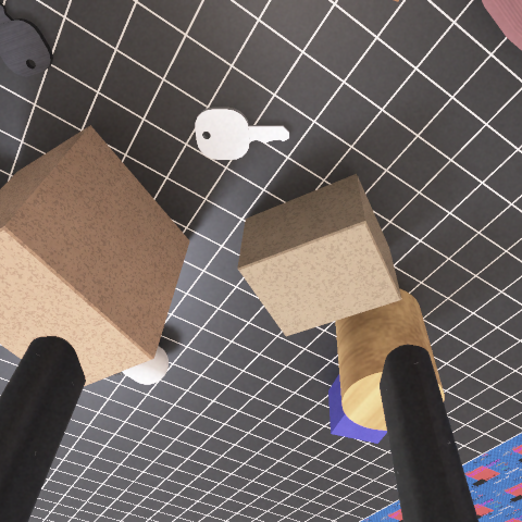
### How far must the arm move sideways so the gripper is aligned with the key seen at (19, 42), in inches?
Left: 4 inches.

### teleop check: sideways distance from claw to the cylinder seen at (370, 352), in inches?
Right: 2 inches.

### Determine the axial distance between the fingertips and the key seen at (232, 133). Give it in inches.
Approximately 6 inches.

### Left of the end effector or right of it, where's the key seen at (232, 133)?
Left.

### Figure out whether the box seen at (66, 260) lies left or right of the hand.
Left.

